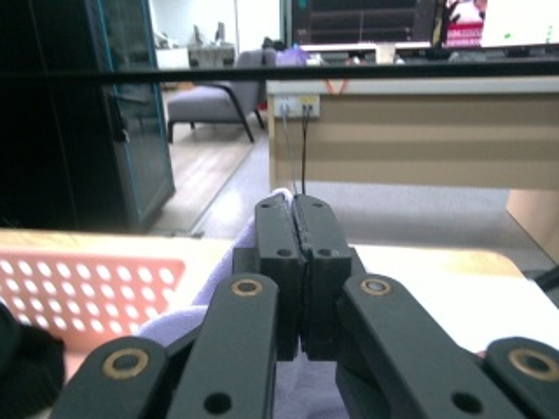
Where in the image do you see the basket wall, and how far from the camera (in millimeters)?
(48, 283), 260 millimeters

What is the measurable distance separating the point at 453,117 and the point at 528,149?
0.311 m

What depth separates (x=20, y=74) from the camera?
43.86 inches

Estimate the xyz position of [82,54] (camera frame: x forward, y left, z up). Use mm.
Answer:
(1308, 700, 551)

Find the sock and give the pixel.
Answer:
(182,323)

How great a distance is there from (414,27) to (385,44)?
21.7 cm

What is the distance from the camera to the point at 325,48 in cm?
174.6

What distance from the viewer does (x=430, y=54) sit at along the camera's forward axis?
166.7cm

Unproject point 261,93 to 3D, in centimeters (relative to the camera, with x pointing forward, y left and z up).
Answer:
(363.0, 18.0, 111.2)

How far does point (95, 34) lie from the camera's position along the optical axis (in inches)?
52.03

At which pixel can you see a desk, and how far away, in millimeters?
[448,138], 1460 millimeters

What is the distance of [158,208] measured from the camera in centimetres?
200.4

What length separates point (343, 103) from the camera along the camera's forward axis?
142.7 cm

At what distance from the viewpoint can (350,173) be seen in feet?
5.070

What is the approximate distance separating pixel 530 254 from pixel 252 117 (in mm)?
2843

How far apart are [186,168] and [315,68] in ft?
6.546

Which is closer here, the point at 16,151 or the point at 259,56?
the point at 16,151

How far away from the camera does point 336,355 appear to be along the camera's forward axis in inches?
3.27

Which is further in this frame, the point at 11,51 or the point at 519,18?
the point at 519,18

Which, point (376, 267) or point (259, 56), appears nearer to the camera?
point (376, 267)
